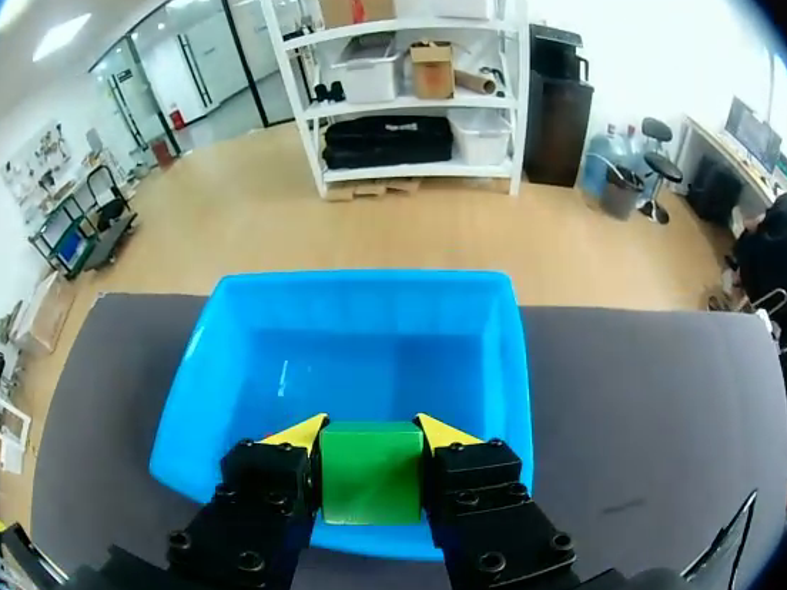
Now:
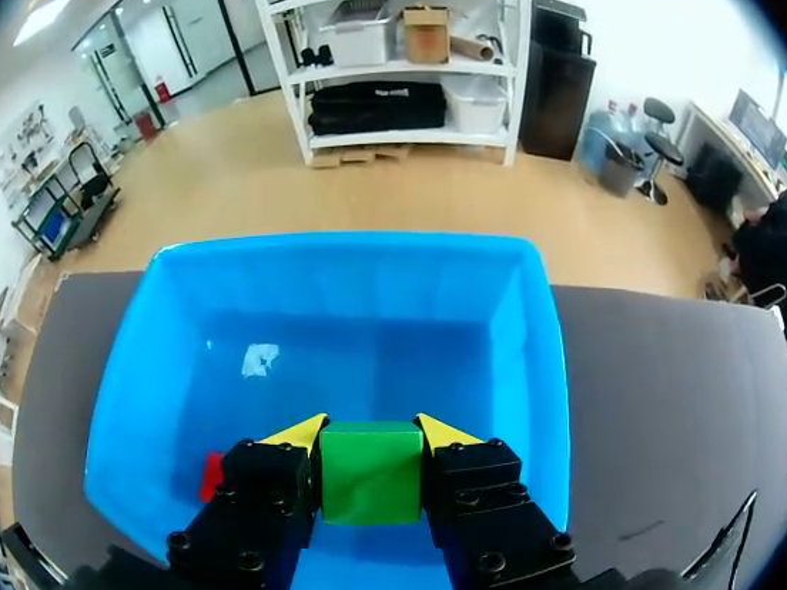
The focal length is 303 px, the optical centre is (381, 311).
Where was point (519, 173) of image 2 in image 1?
[524, 201]
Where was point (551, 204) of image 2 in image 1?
[554, 231]
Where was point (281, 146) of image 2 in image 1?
[296, 177]
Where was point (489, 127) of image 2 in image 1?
[494, 158]
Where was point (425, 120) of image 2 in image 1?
[433, 154]
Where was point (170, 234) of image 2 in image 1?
[188, 260]
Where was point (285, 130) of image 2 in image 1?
[300, 162]
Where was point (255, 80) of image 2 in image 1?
[268, 110]
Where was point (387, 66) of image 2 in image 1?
[396, 102]
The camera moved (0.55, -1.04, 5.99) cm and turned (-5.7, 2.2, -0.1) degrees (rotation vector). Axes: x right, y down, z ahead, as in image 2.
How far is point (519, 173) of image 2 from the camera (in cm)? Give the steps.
Same point in image 1: (524, 201)
Lens distortion: too large to triangulate
Estimated depth: about 133.7 cm
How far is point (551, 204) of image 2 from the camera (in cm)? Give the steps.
Same point in image 1: (554, 231)
Lens distortion: too large to triangulate
Estimated depth: about 121.0 cm
